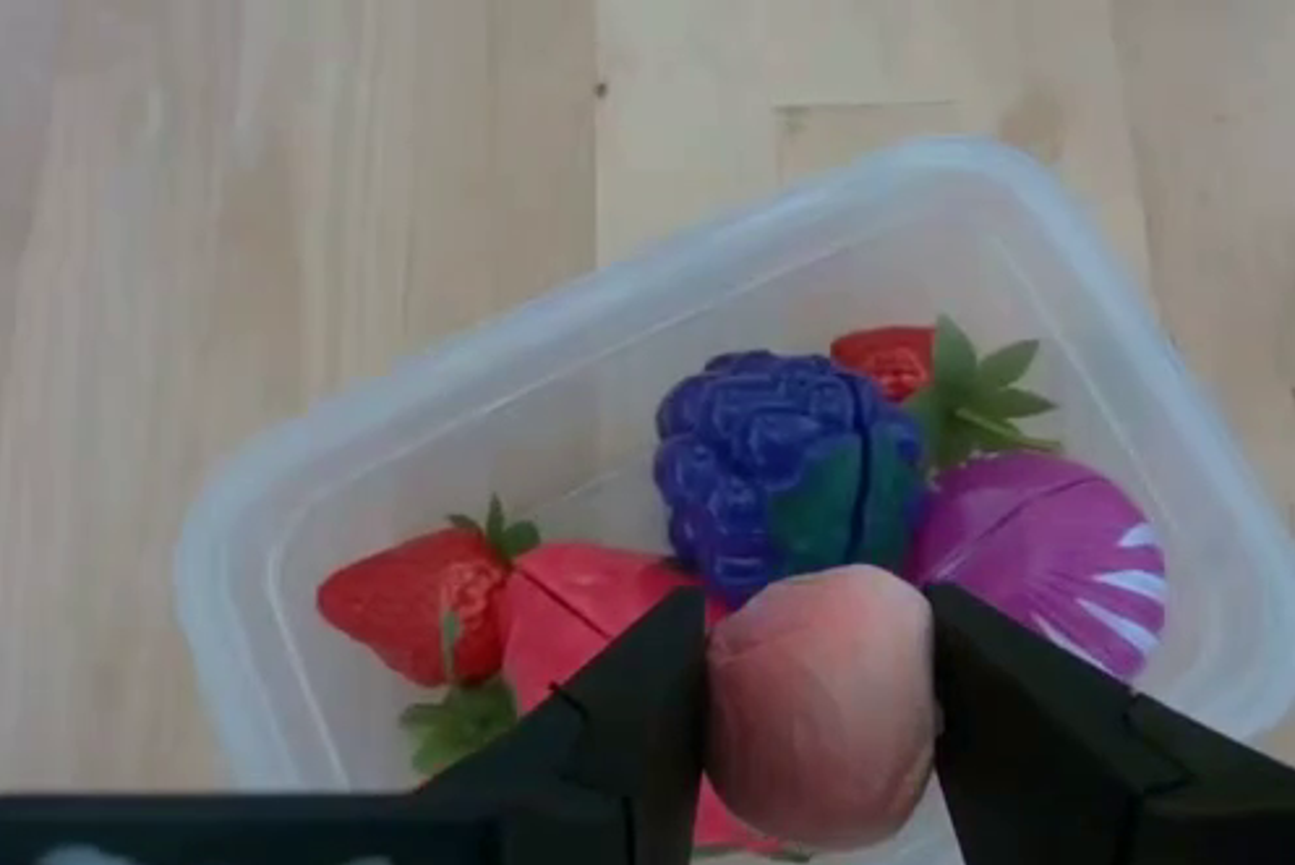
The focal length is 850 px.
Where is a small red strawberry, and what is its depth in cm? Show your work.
Pixel: (426, 578)
Opposite edges: (414, 538), (479, 684)
Apparent span = √((479 - 414)² + (684 - 538)²) = 160 px
Physical span ≈ 3.2 cm
Depth = focal length × physical span / apparent span = 850 × 3.2 / 160 = 17.0 cm
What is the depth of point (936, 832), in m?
0.146
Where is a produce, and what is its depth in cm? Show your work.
Pixel: (787, 453)
Opposite edges: (664, 496), (918, 433)
Apparent span = √((918 - 664)² + (496 - 433)²) = 262 px
Physical span ≈ 4.7 cm
Depth = focal length × physical span / apparent span = 850 × 4.7 / 262 = 15.2 cm
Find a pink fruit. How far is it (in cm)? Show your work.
Pixel: (821, 654)
Opposite edges: (822, 573), (822, 848)
Apparent span = 848 - 573 = 275 px
Physical span ≈ 2.9 cm
Depth = focal length × physical span / apparent span = 850 × 2.9 / 275 = 9.0 cm
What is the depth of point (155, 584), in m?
0.190
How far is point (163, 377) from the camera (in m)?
0.201
